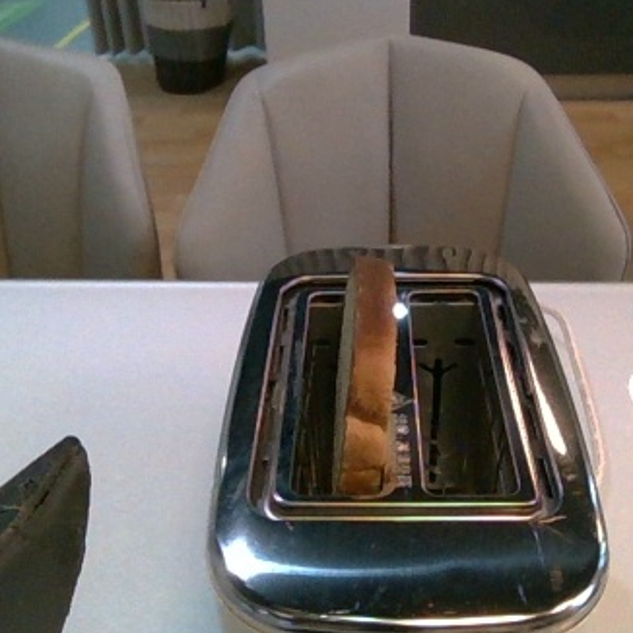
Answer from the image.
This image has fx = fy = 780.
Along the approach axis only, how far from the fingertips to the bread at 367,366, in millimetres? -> 185
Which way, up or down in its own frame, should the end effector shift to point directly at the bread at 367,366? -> down
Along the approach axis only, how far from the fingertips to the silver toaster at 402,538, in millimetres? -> 124
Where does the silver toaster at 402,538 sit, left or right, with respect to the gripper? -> right
